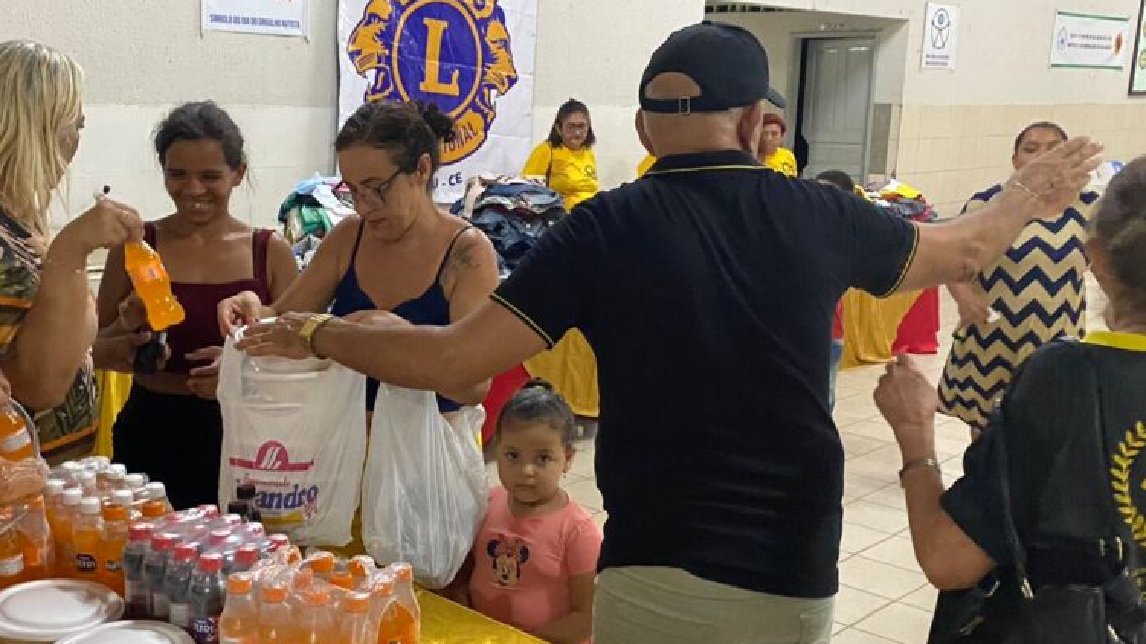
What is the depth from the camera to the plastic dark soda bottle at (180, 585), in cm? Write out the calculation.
Edge pixels: (186, 543), (175, 625)
Real span parallel to the image plane ~ 13.4 cm
Span in the image = sqrt((186 - 175)**2 + (625 - 543)**2) = 83 px
Focal length ~ 1060 px
Depth = focal length * real span / span in the image = 1060 * 13.4 / 83 = 171.1 cm
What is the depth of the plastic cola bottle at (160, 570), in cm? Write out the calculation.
Edge pixels: (165, 532), (153, 619)
Real span parallel to the image plane ~ 14.5 cm
Span in the image = sqrt((165 - 153)**2 + (619 - 532)**2) = 88 px
Depth = focal length * real span / span in the image = 1060 * 14.5 / 88 = 174.7 cm
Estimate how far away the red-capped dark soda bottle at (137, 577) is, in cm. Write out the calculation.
Edge pixels: (140, 520), (134, 619)
Real span parallel to the image plane ~ 16.5 cm
Span in the image = sqrt((140 - 134)**2 + (619 - 520)**2) = 99 px
Depth = focal length * real span / span in the image = 1060 * 16.5 / 99 = 176.7 cm
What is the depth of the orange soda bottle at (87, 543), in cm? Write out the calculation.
Edge pixels: (89, 496), (82, 579)
Real span parallel to the image plane ~ 14.8 cm
Span in the image = sqrt((89 - 82)**2 + (579 - 496)**2) = 83 px
Depth = focal length * real span / span in the image = 1060 * 14.8 / 83 = 189.0 cm
